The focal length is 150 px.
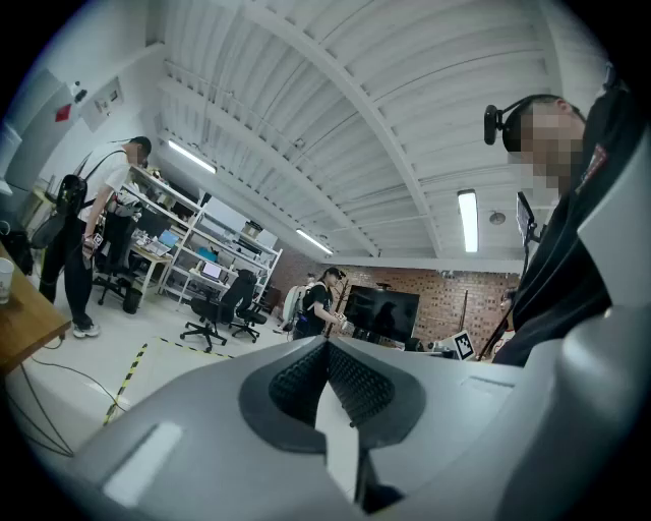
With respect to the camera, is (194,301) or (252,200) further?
(252,200)

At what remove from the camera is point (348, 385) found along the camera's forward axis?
0.080 meters

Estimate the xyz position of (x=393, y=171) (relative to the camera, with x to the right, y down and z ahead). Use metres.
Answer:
(0.862, -1.097, 1.685)

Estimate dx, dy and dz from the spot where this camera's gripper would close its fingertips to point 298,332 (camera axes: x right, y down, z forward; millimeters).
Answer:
(-293, 756, 1464)

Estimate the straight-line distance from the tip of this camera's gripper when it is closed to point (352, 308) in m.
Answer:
2.645

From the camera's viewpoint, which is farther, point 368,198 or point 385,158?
point 368,198

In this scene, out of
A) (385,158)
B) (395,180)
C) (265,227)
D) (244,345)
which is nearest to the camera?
(385,158)

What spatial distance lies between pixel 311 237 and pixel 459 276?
314.3cm

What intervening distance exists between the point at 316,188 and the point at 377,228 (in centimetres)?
141.1

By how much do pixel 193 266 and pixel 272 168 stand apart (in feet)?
8.438

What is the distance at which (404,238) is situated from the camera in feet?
9.499

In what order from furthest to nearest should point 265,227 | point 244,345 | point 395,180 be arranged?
point 265,227 > point 244,345 > point 395,180

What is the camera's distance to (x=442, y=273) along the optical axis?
7.949 feet

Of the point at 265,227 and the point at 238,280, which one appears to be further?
the point at 265,227

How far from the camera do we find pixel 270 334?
326.5cm

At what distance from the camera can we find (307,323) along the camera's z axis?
1571mm

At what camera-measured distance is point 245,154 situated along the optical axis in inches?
86.90

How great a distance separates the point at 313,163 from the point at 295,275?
4455 millimetres

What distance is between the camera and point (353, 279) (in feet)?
12.829

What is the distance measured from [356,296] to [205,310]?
228.1 cm

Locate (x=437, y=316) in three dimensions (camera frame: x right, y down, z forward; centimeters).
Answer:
(193.5, 100.0, 218.0)

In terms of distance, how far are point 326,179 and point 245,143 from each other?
4.415 feet

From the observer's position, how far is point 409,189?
1.614 meters

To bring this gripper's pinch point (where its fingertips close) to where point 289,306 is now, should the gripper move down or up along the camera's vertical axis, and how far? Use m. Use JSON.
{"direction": "down", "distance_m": 0.483}

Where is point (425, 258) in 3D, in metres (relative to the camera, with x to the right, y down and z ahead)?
(2.013, 0.009, 2.735)

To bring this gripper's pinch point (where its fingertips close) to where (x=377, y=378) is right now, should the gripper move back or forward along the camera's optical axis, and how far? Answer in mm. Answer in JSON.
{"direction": "back", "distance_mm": 45}

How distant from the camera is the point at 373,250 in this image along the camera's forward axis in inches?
143.36
